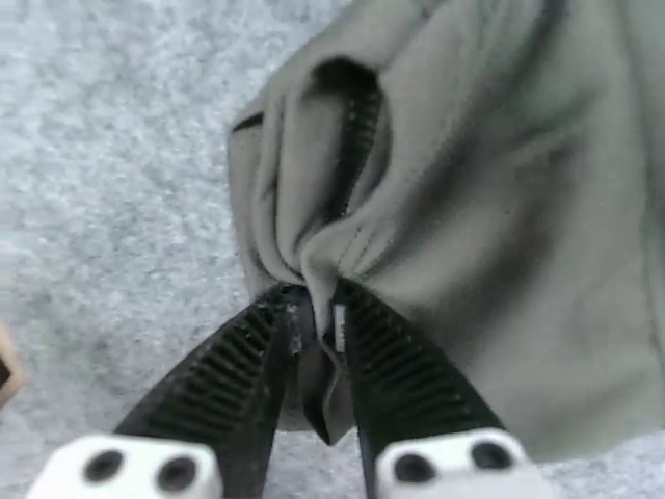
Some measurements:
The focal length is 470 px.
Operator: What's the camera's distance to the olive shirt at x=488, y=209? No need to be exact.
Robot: Around 11 cm.
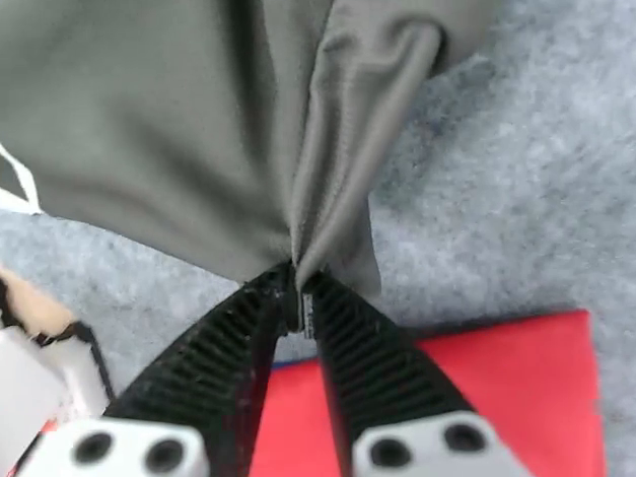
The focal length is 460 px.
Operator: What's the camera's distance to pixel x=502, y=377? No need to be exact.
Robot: Around 16 cm.
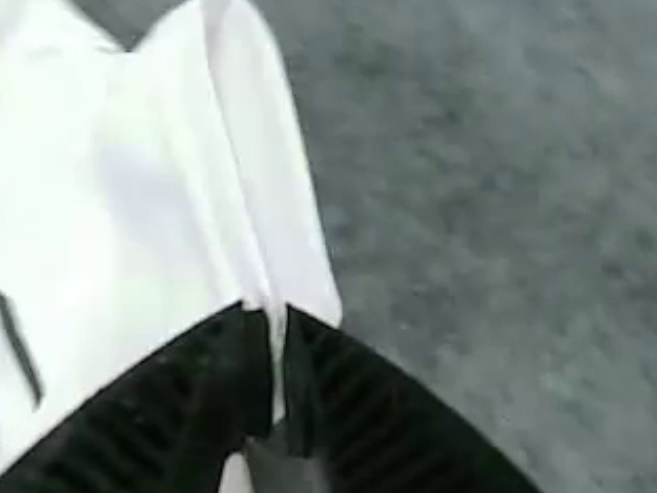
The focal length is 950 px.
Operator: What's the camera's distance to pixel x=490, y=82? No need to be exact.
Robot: Around 27 cm.
